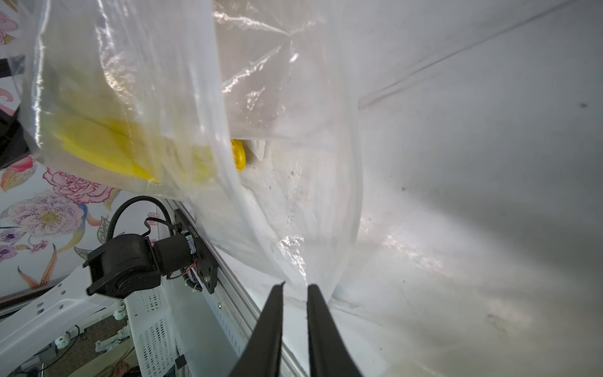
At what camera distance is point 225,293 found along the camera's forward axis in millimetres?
365

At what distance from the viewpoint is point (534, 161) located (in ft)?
0.30

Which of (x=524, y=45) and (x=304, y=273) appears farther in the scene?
(x=304, y=273)

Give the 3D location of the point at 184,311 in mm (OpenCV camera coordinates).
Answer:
(-305, 338, 583)

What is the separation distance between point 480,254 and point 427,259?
0.083ft

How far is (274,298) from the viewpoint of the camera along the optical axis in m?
0.08

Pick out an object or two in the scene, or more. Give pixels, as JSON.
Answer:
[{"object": "banana", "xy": [107, 147]}]

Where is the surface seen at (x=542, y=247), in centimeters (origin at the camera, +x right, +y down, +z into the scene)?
(11.0, 2.8, 9.3)

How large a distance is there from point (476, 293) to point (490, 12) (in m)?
0.13

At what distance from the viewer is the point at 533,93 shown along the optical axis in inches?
3.43

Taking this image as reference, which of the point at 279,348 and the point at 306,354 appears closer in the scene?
the point at 279,348

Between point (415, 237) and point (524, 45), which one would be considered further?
point (415, 237)

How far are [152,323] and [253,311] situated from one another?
569mm

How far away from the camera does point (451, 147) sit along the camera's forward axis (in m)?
0.11

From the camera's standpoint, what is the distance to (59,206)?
53.4 centimetres

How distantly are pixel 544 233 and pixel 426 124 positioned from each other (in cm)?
6.7

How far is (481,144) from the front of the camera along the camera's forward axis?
0.10 metres

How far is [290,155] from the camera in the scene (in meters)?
0.19
